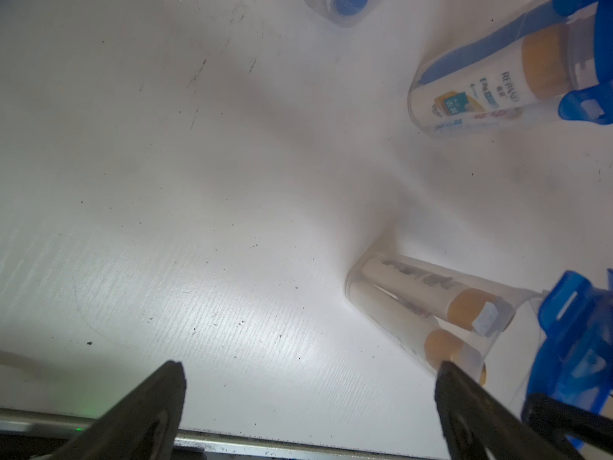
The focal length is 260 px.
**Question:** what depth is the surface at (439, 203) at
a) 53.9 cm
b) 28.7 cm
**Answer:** b) 28.7 cm

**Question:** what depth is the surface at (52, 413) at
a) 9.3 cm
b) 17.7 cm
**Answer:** b) 17.7 cm

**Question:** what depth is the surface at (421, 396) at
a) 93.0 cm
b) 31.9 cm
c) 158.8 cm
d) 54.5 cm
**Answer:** b) 31.9 cm

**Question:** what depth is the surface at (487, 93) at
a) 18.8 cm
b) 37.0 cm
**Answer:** a) 18.8 cm

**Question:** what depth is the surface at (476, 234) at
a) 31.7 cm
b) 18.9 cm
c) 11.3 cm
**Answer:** a) 31.7 cm

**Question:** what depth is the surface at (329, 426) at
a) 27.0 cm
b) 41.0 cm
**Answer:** a) 27.0 cm

